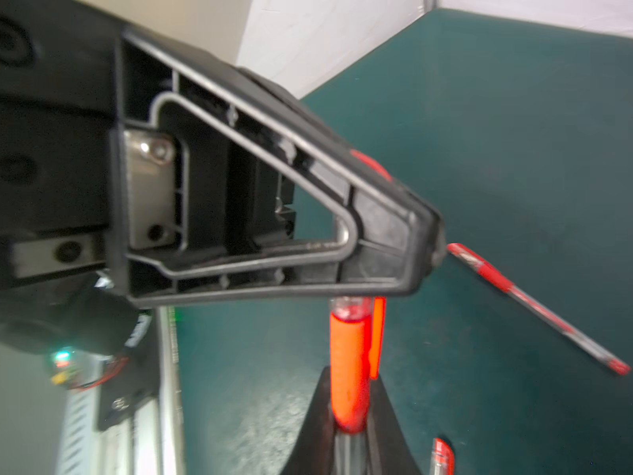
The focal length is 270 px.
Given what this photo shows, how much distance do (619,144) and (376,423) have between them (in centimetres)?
39.7

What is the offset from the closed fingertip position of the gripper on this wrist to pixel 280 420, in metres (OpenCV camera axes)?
(-0.042, 0.106, 0.153)

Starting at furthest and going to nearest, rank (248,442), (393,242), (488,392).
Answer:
1. (248,442)
2. (488,392)
3. (393,242)

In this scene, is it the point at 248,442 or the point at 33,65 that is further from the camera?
the point at 248,442

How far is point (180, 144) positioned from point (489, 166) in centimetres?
34.4

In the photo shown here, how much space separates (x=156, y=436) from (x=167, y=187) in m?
0.311

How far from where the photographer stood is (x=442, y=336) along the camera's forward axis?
231 mm

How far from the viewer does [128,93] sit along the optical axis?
70mm

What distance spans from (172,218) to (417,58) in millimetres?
585

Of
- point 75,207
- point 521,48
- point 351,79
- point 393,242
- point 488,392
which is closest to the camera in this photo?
point 393,242

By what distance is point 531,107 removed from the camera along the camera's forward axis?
33.0cm

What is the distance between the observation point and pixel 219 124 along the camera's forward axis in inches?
2.66

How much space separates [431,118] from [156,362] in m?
0.477

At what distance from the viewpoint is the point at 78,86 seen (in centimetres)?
6.8

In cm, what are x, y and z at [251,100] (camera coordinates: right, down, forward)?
(-1.4, -3.0, 6.3)

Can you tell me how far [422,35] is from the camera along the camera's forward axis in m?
0.548

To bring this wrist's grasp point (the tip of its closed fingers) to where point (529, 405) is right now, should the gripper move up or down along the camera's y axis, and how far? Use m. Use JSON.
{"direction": "down", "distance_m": 0.068}

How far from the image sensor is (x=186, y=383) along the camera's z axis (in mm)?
309

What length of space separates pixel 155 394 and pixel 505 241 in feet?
1.311

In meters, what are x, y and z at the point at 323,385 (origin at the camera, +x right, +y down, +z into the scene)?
(0.003, 0.044, 0.086)

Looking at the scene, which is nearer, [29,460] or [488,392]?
[488,392]

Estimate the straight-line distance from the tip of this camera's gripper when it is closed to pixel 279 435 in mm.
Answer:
190

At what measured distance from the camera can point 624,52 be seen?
1.049ft

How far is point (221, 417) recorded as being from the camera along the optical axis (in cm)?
27.3

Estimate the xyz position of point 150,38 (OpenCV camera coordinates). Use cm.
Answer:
(-3.9, -4.4, 6.6)

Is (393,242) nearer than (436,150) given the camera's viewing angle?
Yes

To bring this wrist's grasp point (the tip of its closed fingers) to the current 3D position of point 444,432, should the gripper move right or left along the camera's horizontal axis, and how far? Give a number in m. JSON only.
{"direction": "right", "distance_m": 0.087}
